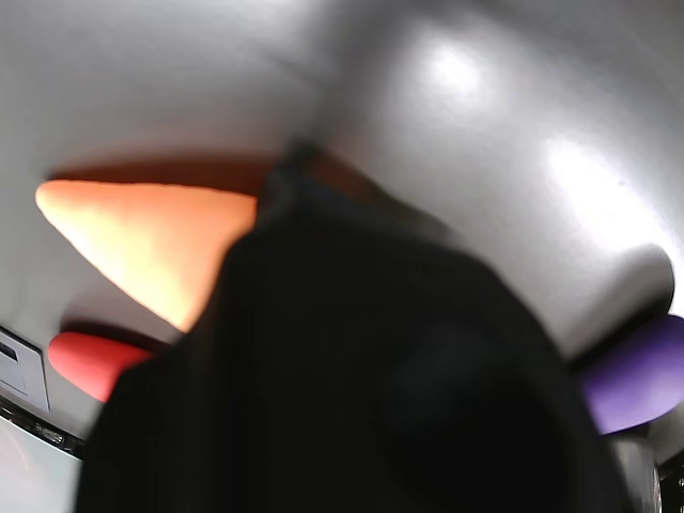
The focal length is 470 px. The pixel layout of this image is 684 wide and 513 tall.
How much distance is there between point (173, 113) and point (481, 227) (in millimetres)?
94

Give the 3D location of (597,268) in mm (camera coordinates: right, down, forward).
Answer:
(93, 3, 139)

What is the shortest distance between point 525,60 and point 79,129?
0.13 m

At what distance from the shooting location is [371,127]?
0.370ft

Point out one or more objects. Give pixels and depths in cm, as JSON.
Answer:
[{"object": "red toy chilli", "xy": [91, 360], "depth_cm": 19.2}, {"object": "purple toy aubergine", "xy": [641, 373], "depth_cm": 13.9}]

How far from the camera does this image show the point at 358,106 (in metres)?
0.11

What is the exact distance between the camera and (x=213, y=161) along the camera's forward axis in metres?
0.12

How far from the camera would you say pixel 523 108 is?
10.2 centimetres

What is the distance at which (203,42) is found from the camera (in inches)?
3.86

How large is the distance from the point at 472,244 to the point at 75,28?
13.4cm

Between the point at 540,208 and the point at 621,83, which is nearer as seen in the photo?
the point at 621,83

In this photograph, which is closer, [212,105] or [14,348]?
[212,105]

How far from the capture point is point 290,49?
0.324 ft

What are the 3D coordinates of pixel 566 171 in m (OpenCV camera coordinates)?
(0.066, -0.025, 0.113)

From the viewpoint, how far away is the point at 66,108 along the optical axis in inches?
4.45

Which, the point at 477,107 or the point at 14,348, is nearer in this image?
the point at 477,107

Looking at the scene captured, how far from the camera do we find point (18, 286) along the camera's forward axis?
0.19 m

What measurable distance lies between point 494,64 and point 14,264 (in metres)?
0.21
